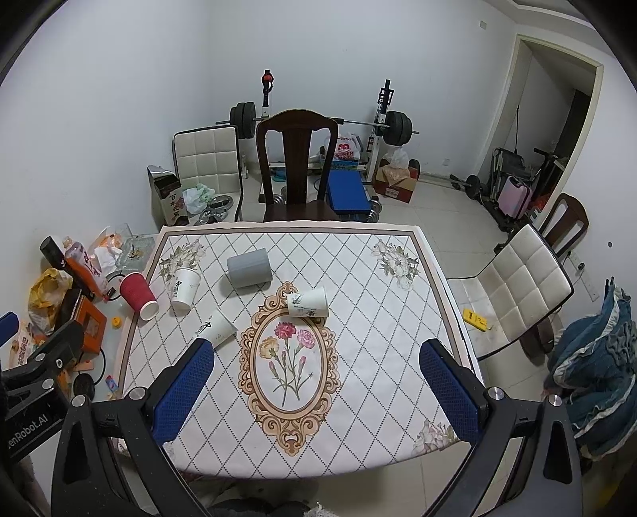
Question: Is the white paper cup at (308, 304) too big across to fit between gripper fingers set to 7 centimetres?
[1] No
[2] Yes
Answer: 1

Question: Which horizontal direction in the frame leads the white paper cup at (308, 304) to the red cup at (135, 291)?
[1] right
[2] left
Answer: 2

